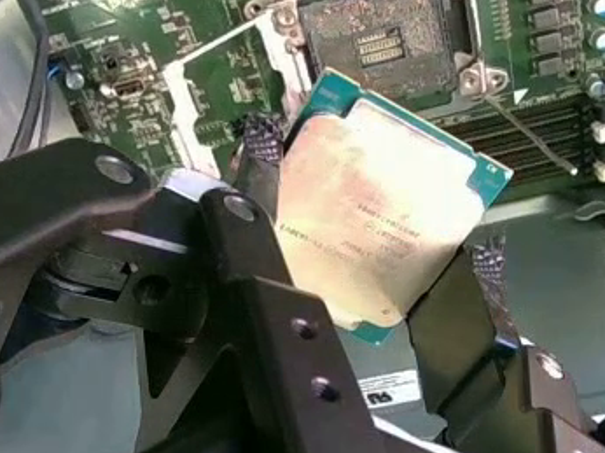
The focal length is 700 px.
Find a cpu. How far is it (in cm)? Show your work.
Position in the image: (382, 203)
Opposite edges: (280, 163), (448, 260)
Size in pixels = √((448 - 280)² + (260 - 163)²) = 194 px
True size ≈ 4.0 cm
Depth = focal length · true size / size in pixels = 700 · 4.0 / 194 = 14.4 cm
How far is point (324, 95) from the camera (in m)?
0.135
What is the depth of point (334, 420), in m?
0.075
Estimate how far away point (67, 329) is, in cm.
10.0
